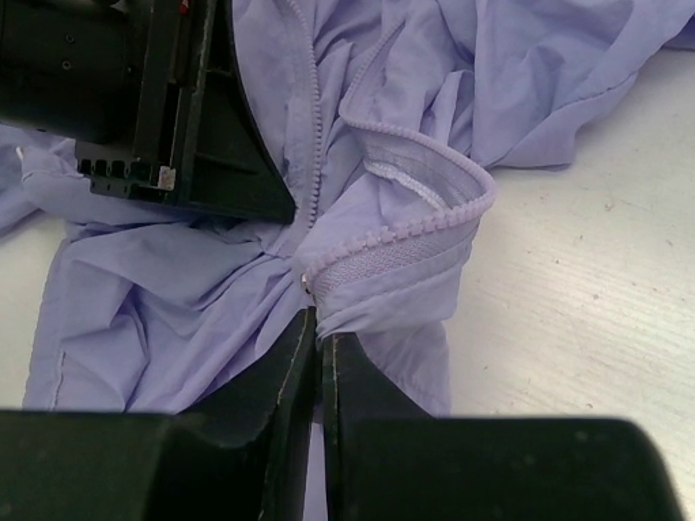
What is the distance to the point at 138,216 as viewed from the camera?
27.7 centimetres

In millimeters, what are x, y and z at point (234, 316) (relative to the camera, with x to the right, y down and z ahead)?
(-55, 27, 261)

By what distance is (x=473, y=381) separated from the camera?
0.240 meters

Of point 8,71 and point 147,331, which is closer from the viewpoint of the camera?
point 8,71

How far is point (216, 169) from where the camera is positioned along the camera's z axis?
0.245 m

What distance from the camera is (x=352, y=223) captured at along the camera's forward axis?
218 mm

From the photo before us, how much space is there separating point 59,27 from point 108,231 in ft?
0.402

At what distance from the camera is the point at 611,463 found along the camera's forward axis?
3.3 cm

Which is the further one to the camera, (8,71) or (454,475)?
(8,71)

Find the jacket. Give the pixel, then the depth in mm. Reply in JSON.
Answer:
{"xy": [535, 53], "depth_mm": 258}

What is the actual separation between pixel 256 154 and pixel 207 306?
3.16 inches

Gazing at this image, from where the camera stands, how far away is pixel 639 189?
0.848 ft

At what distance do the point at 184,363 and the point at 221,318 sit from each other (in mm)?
28

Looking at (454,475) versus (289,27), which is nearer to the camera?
(454,475)

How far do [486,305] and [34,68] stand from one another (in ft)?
0.683

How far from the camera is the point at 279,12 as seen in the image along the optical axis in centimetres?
27.3

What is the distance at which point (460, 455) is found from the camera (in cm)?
3.3

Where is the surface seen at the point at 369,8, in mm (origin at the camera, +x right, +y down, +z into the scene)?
(12, -141, 299)
